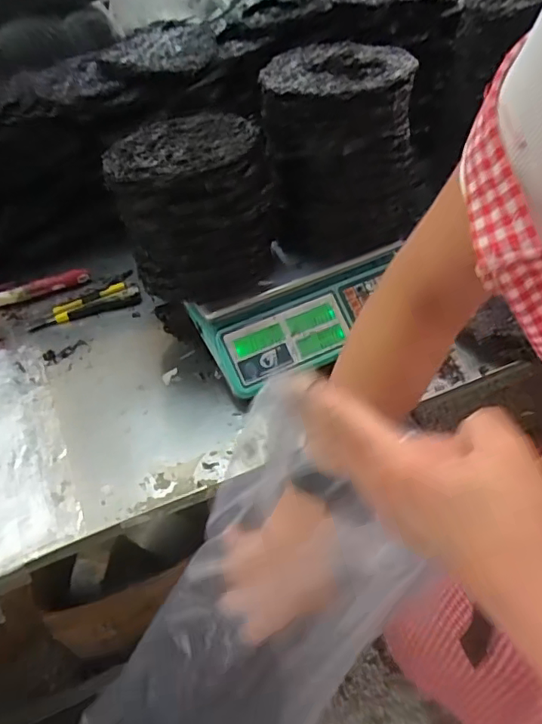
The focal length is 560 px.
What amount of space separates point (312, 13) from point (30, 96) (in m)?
0.494

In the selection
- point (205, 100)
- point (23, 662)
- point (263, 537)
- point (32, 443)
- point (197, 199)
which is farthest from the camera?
point (23, 662)

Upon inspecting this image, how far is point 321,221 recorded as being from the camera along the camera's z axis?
30.48 inches

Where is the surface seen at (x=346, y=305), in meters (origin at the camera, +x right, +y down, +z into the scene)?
(0.108, -0.081, 0.805)

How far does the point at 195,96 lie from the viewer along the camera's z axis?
37.86 inches

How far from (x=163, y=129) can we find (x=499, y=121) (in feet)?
1.920

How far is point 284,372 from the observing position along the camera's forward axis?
2.532 ft

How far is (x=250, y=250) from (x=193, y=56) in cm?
43.8

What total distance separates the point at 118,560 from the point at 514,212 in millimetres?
998

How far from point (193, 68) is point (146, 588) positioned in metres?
0.936

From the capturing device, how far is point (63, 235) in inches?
43.44

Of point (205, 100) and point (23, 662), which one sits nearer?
point (205, 100)

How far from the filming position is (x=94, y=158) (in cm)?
98.2

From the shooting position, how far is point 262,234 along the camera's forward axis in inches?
29.45

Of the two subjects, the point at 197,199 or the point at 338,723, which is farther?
the point at 338,723

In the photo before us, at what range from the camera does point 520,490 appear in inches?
9.06

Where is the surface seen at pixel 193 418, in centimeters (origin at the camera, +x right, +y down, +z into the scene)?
(-10.7, 7.8, 77.3)

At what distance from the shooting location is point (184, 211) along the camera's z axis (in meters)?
0.675

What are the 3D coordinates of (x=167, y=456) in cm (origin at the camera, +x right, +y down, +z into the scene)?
(-13.6, 12.3, 73.1)

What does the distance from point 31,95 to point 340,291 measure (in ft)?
2.047

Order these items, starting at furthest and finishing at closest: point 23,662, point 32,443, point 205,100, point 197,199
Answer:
point 23,662 → point 205,100 → point 32,443 → point 197,199

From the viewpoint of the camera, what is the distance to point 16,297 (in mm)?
946

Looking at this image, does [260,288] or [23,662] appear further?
[23,662]
